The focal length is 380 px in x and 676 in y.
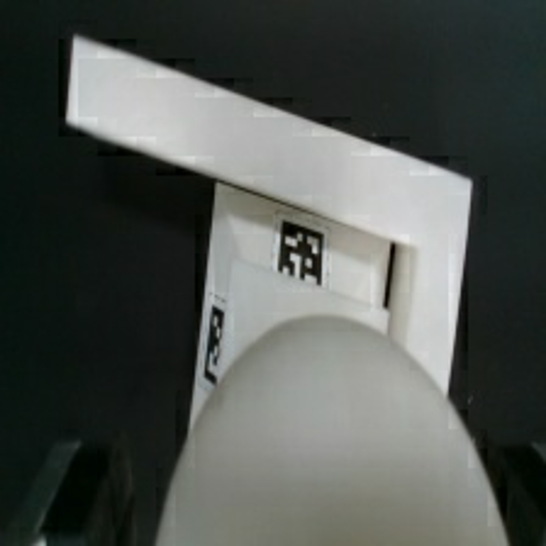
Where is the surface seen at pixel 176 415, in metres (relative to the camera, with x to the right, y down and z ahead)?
(-0.050, 0.042, 0.193)

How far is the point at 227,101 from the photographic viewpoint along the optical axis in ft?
0.516

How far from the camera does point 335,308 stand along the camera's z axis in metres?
0.129

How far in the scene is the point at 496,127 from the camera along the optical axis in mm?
191

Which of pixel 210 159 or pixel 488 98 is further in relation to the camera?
pixel 488 98

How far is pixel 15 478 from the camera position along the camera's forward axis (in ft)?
0.633

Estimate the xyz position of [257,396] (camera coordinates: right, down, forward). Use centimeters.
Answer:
(-0.4, 1.3, 6.9)

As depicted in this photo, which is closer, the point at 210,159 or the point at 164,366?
the point at 210,159

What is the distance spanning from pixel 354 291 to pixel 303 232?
2.8cm

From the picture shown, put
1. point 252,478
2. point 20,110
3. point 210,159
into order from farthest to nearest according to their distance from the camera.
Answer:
point 20,110, point 210,159, point 252,478

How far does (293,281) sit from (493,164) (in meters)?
0.123

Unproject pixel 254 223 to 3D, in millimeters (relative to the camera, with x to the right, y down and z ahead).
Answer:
(-10, -12, 174)

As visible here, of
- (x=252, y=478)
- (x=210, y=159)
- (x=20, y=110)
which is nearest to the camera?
(x=252, y=478)

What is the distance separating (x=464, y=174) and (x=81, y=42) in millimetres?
177

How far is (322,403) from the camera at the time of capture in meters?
0.069

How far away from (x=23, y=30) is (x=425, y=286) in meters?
0.199

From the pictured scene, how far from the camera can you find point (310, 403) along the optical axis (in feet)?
0.225

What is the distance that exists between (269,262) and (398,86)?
0.268ft

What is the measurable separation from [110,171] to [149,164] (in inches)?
0.75

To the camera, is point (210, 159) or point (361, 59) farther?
point (361, 59)

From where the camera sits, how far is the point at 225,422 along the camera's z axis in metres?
0.068

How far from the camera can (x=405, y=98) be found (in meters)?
0.190

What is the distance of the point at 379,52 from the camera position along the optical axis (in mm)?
189
